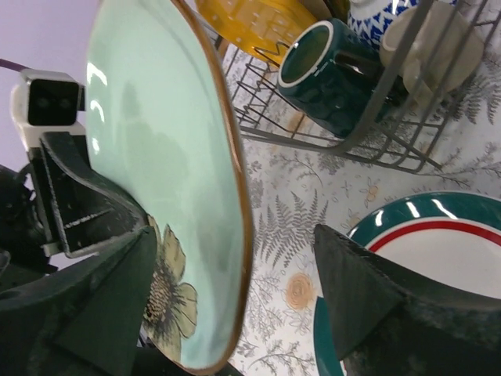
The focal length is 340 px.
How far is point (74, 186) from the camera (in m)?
0.263
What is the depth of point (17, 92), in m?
0.280
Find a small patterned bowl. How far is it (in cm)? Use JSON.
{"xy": [373, 21], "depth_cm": 32.3}
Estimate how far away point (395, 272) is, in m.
0.090
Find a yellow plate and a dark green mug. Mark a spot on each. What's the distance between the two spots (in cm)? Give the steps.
Yellow plate: pixel (259, 23), depth: about 44.0 cm
Dark green mug: pixel (331, 68), depth: about 28.7 cm
Gap across the image: about 12.5 cm
Depth gap = 44.0 - 28.7 = 15.3 cm
Distance = sqrt(gap across the image^2 + depth gap^2) = sqrt(12.5^2 + 15.3^2) = 19.8 cm
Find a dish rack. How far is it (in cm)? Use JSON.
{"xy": [395, 154], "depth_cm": 31.5}
